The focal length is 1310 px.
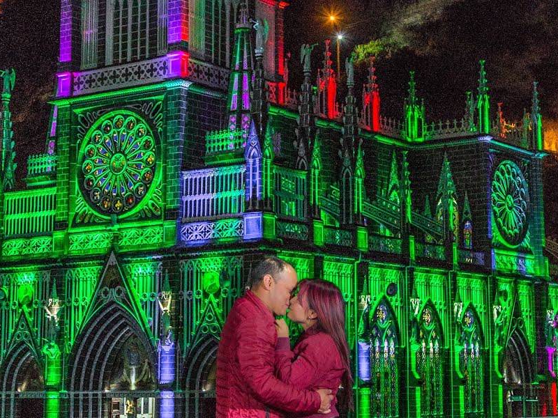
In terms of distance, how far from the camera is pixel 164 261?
3777 cm

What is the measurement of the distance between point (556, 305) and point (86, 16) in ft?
72.3

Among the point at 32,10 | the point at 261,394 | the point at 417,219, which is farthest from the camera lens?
the point at 32,10

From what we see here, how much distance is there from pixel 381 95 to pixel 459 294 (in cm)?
2246

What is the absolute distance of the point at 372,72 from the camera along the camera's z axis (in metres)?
46.8

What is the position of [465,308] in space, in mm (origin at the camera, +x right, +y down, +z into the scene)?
(6531, 3503, 45702)

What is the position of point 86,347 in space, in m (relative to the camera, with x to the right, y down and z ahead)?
(-5.79, 4.17, 39.14)

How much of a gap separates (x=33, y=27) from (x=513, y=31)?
82.5 ft

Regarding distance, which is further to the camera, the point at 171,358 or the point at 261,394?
the point at 171,358

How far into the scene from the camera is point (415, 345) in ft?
140

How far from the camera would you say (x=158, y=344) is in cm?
3743

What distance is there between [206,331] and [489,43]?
120 ft

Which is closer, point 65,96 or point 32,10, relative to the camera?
point 65,96

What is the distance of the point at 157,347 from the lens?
37.4 meters

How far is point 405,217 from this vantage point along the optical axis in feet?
140

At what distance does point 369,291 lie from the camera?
4035 centimetres

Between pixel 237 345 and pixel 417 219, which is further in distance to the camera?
pixel 417 219

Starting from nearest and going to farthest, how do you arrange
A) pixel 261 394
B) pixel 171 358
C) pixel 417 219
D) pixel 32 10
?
1. pixel 261 394
2. pixel 171 358
3. pixel 417 219
4. pixel 32 10

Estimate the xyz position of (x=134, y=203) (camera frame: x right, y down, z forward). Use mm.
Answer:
(-4317, -157, 39116)

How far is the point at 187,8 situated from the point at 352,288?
980 centimetres

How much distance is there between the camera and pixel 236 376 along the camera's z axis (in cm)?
1323

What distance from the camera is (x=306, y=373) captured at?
13.6m

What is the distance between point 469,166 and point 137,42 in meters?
14.4
